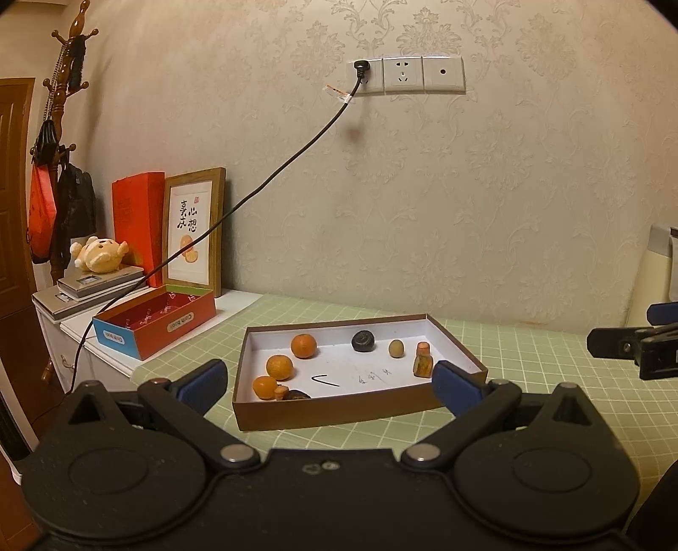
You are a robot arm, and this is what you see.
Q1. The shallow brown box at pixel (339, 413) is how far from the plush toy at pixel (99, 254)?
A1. roughly 90.0 centimeters

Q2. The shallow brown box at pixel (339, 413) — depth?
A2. roughly 34.8 centimeters

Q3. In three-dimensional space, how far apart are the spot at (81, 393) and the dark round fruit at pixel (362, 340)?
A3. roughly 47.0 centimeters

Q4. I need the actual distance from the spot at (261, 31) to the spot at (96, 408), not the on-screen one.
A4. roughly 94.3 centimeters

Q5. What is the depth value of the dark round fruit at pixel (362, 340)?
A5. roughly 51.9 centimeters

